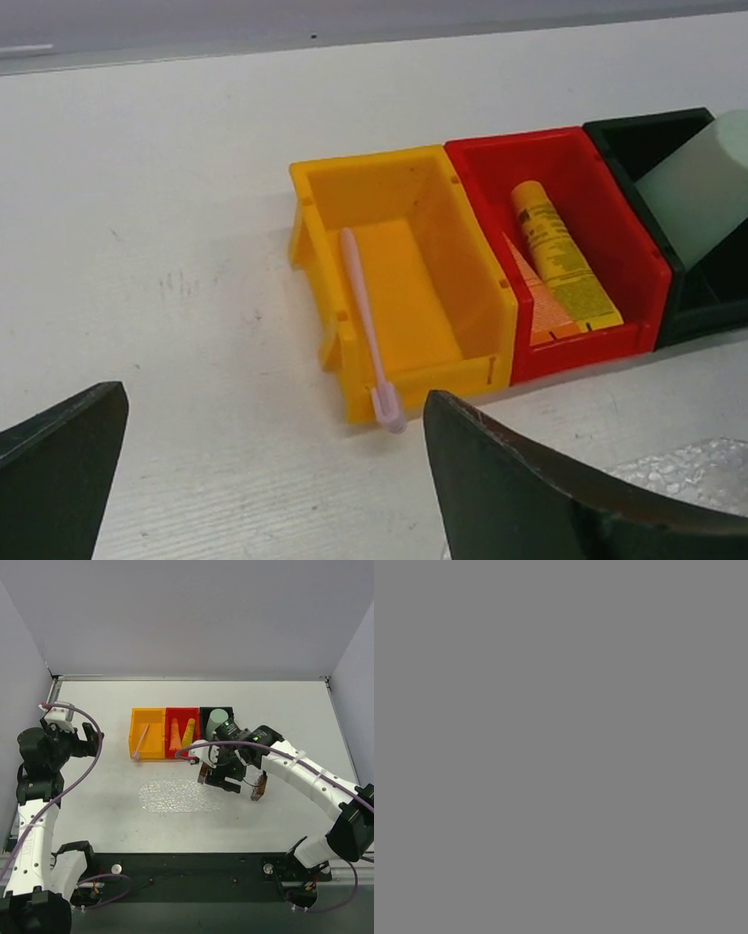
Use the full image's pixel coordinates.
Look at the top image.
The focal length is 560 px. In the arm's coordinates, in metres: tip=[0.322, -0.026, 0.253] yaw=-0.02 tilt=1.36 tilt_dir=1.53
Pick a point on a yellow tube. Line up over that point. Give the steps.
Yellow tube: at (565, 259)
Where the gripper would land: (249, 528)
Gap right in the image ≈ 0.230 m
Gap up in the image ≈ 0.196 m
Image right, in the arm's axes = (cos(yaw), sin(yaw)) = (cos(-0.02), sin(-0.02)) = (1.000, -0.020)
Image up, in the arm's axes = (-sin(yaw), cos(yaw)) = (0.020, 1.000)
Move = gap right × image right + gap up × image up = 0.230 × (1.000, -0.020) + 0.196 × (0.020, 1.000) = (0.234, 0.191) m
New position = tip + move = (0.322, -0.026) + (0.234, 0.191) = (0.556, 0.165) m
Distance to move = √(0.234² + 0.191²) = 0.302 m
Lined up already (within 0.02 m)? 0.302 ≥ 0.02, so no
